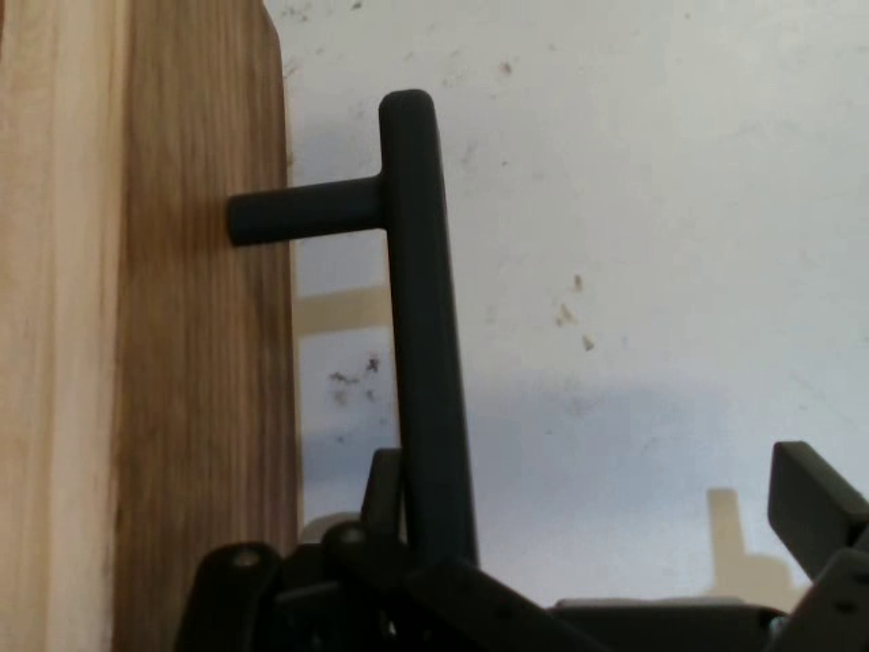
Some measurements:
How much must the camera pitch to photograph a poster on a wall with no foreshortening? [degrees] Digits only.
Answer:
69
